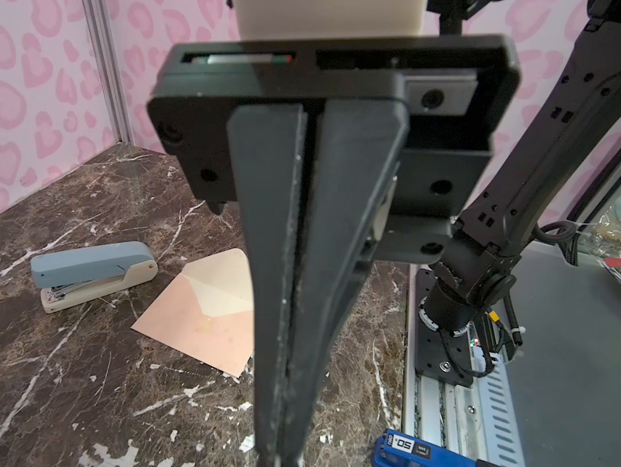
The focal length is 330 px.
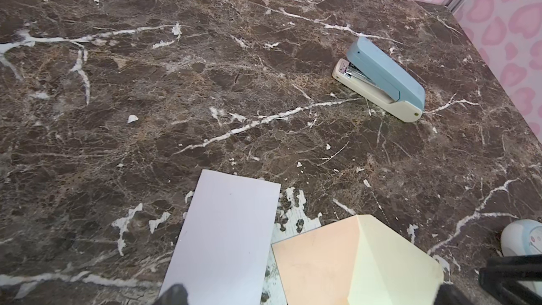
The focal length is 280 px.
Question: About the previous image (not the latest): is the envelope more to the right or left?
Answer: left

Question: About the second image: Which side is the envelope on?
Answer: right

